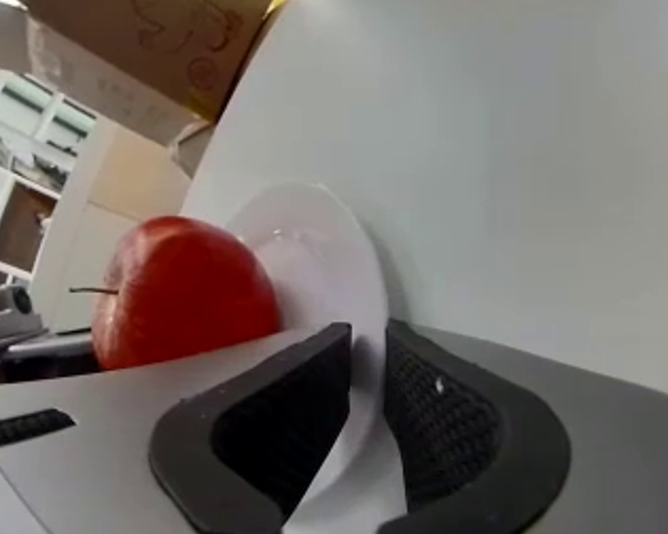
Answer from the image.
I'd like to know the distance between point (191,85) and point (416,92). In cm, please. Tell me briefly.
Somewhere around 40.8 cm.
Can you tell how far point (314,104) is from the camera? In cm, please. Tell me briefly.
Depth: 19.5 cm.
Is point (119,136) set back farther from the camera than point (416,92)? Reply YES or NO.
YES
How far does the camera sit from point (85,174)? In cm, please. Tell me briefly.
Estimated at 93.8 cm.
So how far away from us is point (435,1) in this picture? In cm, please. Tell me briefly.
The depth is 13.8 cm.
farther from camera: point (191,85) or point (596,164)? Tell me briefly.
Point (191,85).
